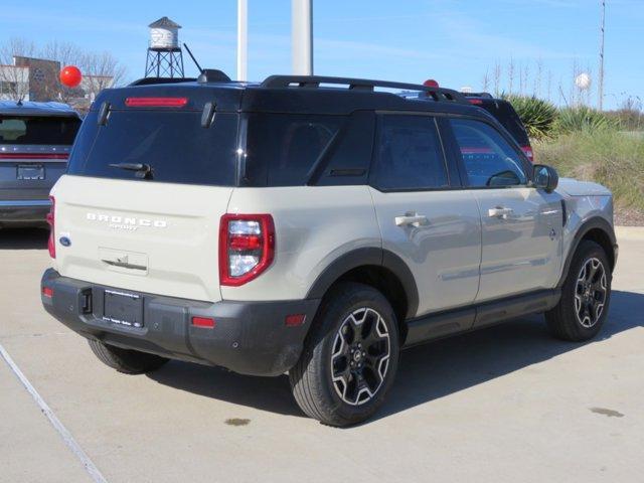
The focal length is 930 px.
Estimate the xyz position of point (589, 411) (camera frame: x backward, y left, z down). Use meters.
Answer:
(-5.56, -1.60, 1.02)

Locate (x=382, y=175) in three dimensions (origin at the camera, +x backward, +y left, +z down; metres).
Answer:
(-5.43, -0.36, -0.39)

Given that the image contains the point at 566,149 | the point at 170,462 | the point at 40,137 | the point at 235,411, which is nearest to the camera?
the point at 170,462

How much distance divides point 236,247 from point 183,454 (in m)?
1.10

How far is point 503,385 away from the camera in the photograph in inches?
240

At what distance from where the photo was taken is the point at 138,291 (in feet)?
16.4

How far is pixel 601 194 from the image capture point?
732 centimetres

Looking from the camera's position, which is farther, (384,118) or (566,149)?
(566,149)

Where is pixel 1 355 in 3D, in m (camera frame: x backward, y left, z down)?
(-6.53, 2.26, 0.80)

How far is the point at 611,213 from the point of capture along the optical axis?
7.41m

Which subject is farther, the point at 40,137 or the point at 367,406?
the point at 40,137

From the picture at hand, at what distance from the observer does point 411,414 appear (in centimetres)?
546

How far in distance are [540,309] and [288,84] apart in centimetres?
267

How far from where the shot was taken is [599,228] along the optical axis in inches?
286

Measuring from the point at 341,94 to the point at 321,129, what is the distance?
0.30 metres

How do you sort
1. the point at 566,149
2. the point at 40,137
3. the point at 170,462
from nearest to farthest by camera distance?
the point at 170,462, the point at 40,137, the point at 566,149

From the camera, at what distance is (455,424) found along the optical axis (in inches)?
208

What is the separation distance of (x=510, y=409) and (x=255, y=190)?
2.13m

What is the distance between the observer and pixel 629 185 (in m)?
15.7

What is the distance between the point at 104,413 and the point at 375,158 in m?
2.16

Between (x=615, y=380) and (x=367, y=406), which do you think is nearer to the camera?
(x=367, y=406)

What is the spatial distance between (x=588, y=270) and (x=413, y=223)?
93.3 inches

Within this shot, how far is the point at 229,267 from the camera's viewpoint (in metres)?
4.66
